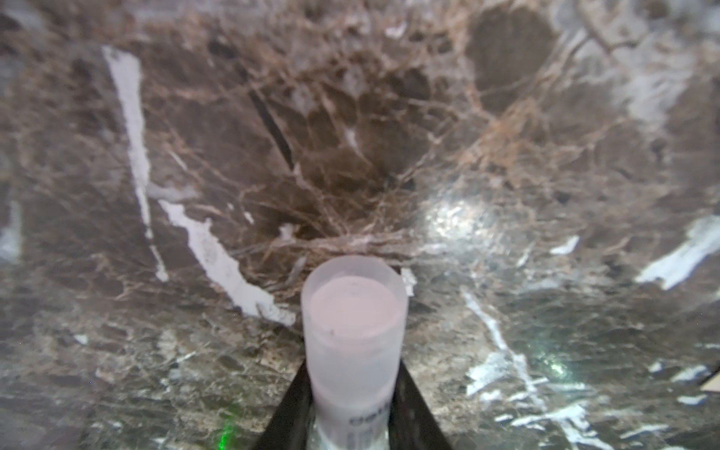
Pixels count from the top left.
Answer this for the image: the point at (611,372) closer to the camera than the point at (549,230)? (Y/N)
N
Does the point at (548,428) or the point at (131,290) sit farther from the camera? Answer in a sentence.
The point at (548,428) is the farther one.
How far from the camera would you say the point at (162,262) is? Report lengths in cm. Tell me briefly.
7.2 centimetres from the camera.
